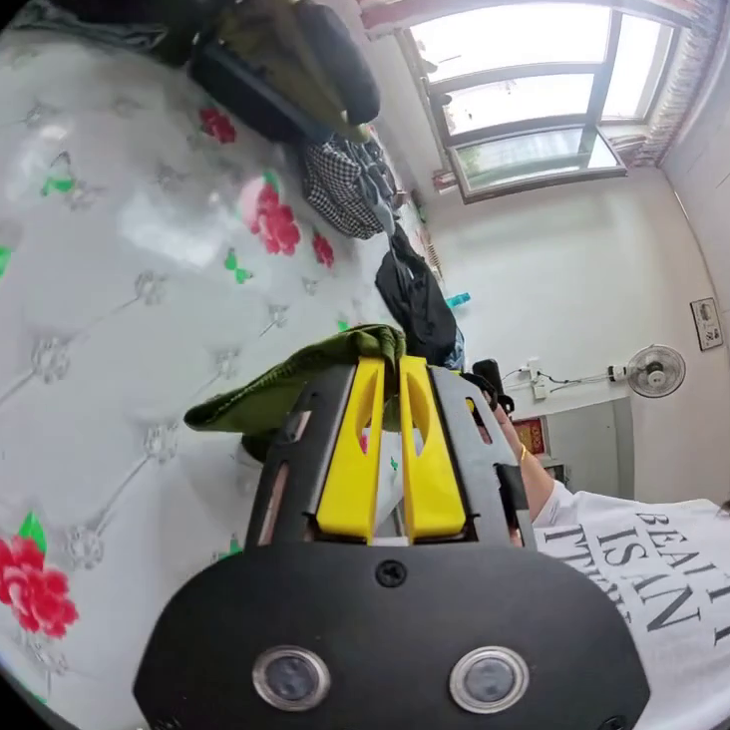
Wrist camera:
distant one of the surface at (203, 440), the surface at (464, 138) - the surface at (464, 138)
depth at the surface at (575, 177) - 1.52 meters
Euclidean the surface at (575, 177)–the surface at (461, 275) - 1.35 meters
